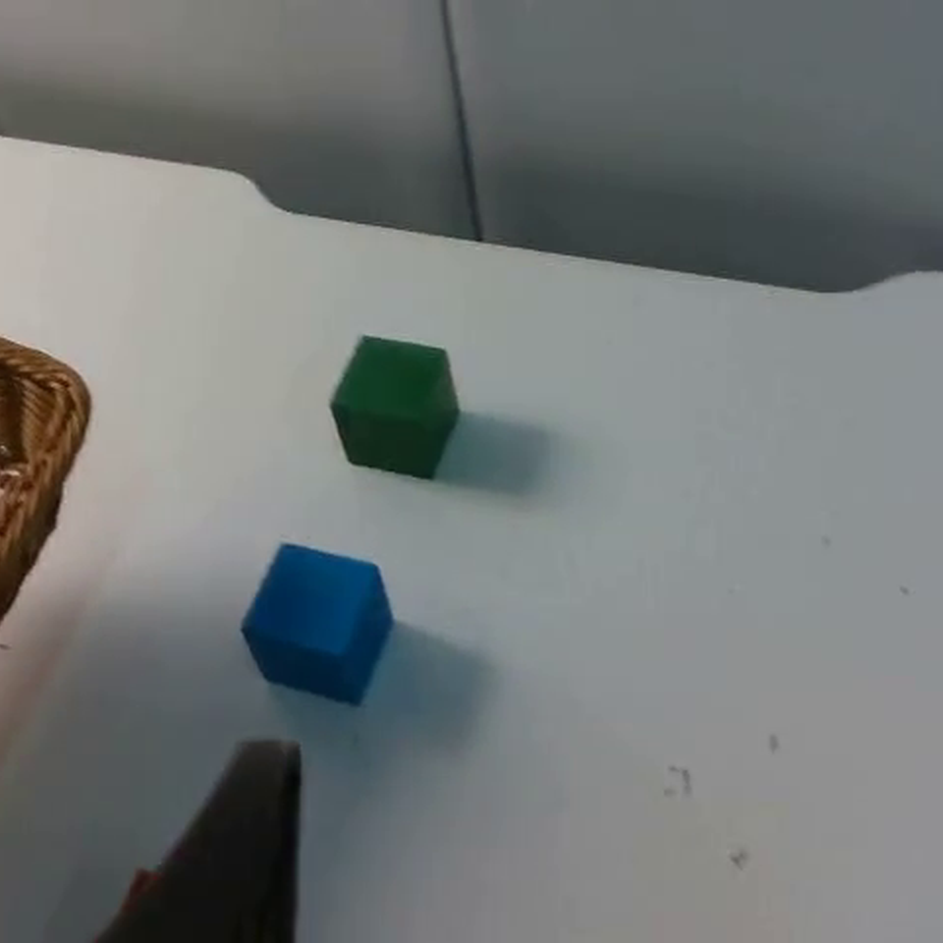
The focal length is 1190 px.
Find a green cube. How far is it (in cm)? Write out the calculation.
Location: (395, 403)
Opposite edges: (383, 468), (408, 344)
Size in pixels = sqrt((408 - 383)^2 + (468 - 344)^2) = 126 px
Actual size ≈ 6.7 cm
Distance from the camera = focal length * actual size / size in pixels = 1190 * 6.7 / 126 = 63.3 cm
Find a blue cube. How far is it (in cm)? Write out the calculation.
Location: (317, 627)
Opposite edges: (251, 603), (384, 640)
Size in pixels = sqrt((384 - 251)^2 + (640 - 603)^2) = 138 px
Actual size ≈ 6.7 cm
Distance from the camera = focal length * actual size / size in pixels = 1190 * 6.7 / 138 = 57.8 cm
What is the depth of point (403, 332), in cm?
71.2
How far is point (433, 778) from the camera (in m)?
0.546
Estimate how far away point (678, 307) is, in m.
0.683
